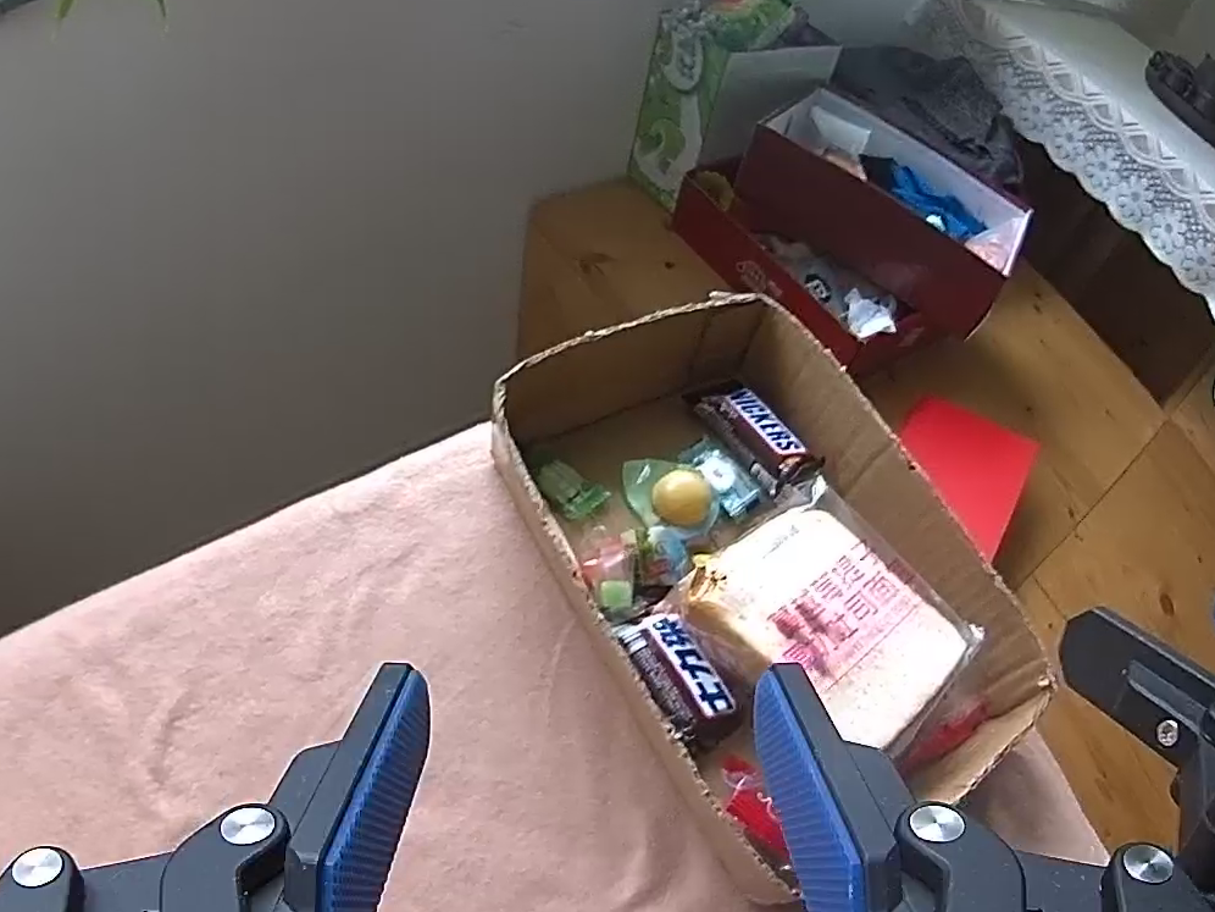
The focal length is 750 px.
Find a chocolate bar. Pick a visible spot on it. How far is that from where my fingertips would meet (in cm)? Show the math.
Where the fingertips would meet: at (590, 683), depth ≈ 13.1 cm
Chocolate bar: at (664, 652), depth ≈ 31.6 cm
Ahead = object depth - fingertip depth = 31.6 - 13.1 = 18.5 cm
Right of the fingertips ≈ 3.1 cm
Down from the fingertips ≈ 3.6 cm
Total distance = √(ahead² + right² + down²) = √(18.5² + 3.1² + 3.6²) = 19.1 cm
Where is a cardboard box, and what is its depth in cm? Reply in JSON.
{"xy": [799, 194], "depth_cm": 73.5}
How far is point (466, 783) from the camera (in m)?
0.30
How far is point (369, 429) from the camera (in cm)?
103.9
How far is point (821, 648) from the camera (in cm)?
28.3
